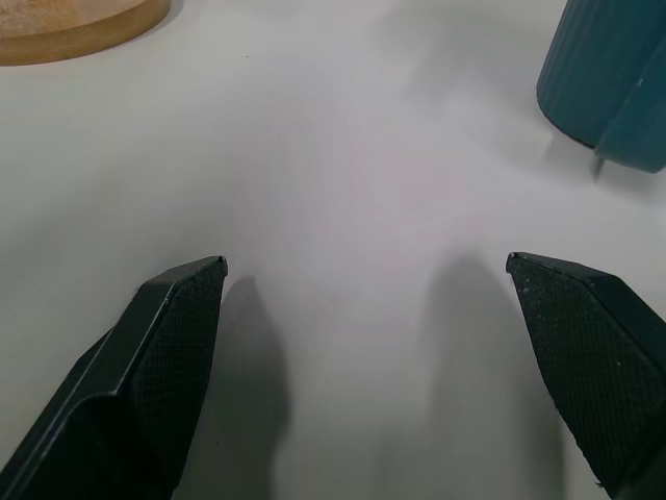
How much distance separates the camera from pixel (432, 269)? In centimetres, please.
11.7 centimetres
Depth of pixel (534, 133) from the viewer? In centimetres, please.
16.1 centimetres
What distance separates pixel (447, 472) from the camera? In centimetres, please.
8.3 centimetres
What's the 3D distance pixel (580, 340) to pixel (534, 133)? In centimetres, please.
11.4 centimetres
